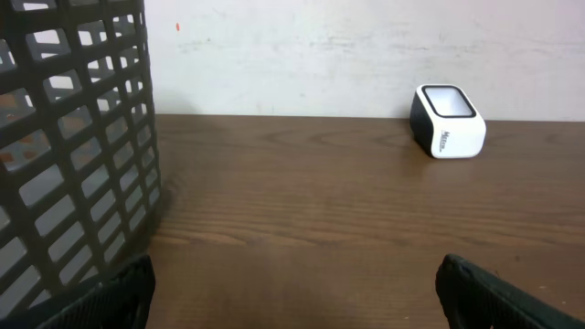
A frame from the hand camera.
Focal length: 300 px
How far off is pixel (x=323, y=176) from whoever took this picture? 0.418m
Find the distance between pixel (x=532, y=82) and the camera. 0.568m
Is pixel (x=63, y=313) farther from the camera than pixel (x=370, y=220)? nope
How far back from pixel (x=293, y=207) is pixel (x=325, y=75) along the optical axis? 0.194m
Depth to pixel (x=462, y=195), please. 0.390m
